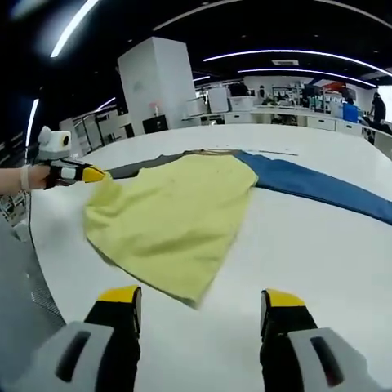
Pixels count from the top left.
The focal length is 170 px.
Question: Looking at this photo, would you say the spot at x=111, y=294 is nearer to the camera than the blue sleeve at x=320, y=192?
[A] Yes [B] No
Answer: [A]

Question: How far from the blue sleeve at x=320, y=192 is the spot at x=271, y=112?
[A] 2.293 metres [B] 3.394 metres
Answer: [A]

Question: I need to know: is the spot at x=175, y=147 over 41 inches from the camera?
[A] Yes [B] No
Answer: [B]

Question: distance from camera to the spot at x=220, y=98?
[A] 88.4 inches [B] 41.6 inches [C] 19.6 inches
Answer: [A]

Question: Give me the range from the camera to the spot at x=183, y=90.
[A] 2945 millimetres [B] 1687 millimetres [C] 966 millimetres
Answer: [A]

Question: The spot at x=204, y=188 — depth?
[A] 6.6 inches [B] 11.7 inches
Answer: [B]

